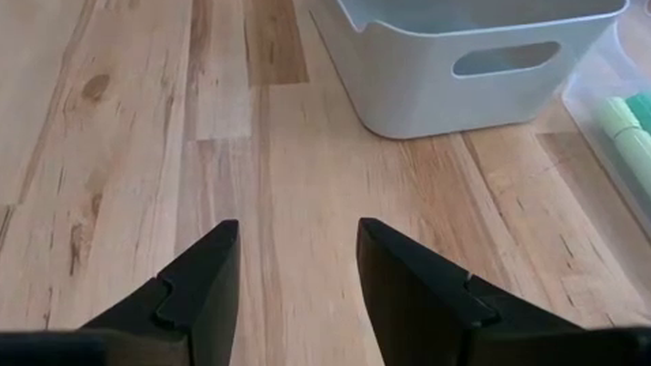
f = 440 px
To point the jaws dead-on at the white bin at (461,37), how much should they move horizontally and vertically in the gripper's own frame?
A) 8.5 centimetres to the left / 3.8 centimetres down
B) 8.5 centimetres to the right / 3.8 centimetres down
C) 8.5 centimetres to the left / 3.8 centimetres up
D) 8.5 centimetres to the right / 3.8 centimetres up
D
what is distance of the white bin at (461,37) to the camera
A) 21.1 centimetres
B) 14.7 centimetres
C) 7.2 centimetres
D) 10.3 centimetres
A
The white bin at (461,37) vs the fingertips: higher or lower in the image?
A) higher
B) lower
A
